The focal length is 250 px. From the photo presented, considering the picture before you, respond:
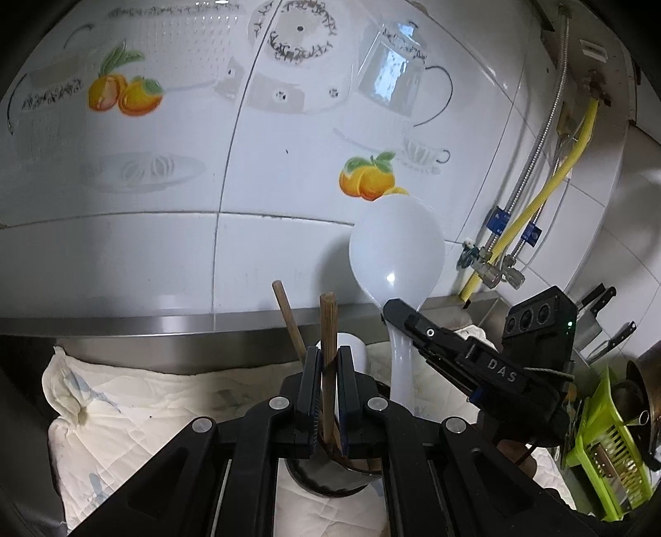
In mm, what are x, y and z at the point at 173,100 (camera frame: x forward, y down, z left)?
(117, -132, 112)

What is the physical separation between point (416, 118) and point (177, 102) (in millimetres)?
218

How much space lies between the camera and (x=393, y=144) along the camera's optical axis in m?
0.22

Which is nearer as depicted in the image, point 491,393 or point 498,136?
point 491,393

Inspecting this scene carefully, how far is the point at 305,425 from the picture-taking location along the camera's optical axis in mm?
73

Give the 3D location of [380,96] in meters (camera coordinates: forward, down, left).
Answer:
(0.180, -0.172, -0.044)

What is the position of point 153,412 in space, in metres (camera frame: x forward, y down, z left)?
(0.225, 0.151, 0.215)

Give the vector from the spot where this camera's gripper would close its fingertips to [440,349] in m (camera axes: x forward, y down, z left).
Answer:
(0.039, 0.011, -0.079)

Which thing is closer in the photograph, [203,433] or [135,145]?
[203,433]

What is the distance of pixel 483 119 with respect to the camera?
0.23 metres

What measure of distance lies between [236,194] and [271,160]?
0.132 feet

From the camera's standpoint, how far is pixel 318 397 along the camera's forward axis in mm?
95

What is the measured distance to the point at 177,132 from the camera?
134 millimetres

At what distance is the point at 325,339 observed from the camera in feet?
0.44

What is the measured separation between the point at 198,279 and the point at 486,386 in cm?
25.4

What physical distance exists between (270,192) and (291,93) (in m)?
0.09

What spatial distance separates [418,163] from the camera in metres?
0.24

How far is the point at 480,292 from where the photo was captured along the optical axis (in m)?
0.53

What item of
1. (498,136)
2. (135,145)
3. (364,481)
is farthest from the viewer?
(498,136)

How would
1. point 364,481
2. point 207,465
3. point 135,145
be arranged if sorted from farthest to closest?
point 364,481
point 135,145
point 207,465

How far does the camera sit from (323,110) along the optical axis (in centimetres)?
17.3

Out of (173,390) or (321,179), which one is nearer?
(321,179)

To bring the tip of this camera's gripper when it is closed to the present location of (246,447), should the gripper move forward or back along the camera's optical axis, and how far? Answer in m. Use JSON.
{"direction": "back", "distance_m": 0.073}

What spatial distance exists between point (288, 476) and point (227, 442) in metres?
0.24

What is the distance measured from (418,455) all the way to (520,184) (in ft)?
1.36

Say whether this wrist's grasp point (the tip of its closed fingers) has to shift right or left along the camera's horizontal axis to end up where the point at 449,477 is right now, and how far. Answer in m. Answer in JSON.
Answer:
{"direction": "right", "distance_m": 0.033}

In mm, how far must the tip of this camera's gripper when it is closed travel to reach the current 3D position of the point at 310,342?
180
